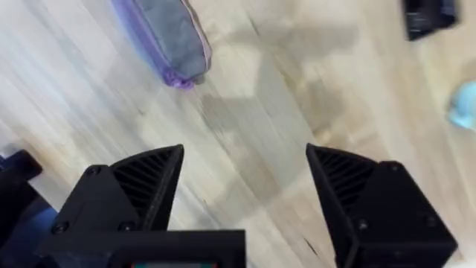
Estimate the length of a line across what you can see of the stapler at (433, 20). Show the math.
Physical size ≈ 6.5 cm
Edge pixels: (404, 20), (459, 20)
Apparent size = 459 - 404 = 55 px
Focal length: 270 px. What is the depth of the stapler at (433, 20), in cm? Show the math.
Distance = focal length · physical size / apparent size = 270 · 6.5 / 55 = 31.9 cm
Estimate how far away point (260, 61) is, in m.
0.391
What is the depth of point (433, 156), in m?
0.447
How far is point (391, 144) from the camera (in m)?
0.439
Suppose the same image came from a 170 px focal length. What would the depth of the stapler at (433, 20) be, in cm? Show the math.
Distance = focal length · physical size / apparent size = 170 · 6.5 / 55 = 20.1 cm
